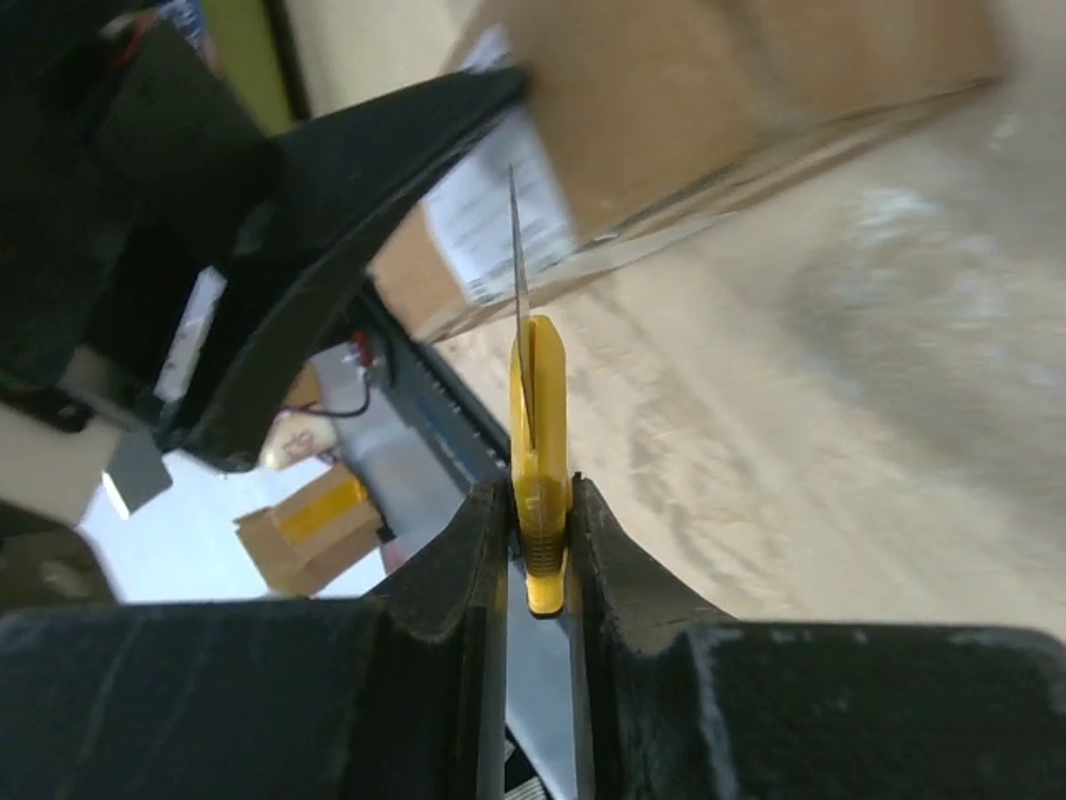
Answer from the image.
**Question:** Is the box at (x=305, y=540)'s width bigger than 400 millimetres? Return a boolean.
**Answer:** false

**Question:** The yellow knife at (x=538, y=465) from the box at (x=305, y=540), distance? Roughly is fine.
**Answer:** 960 millimetres

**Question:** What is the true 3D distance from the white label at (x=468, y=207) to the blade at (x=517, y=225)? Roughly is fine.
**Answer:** 27 millimetres

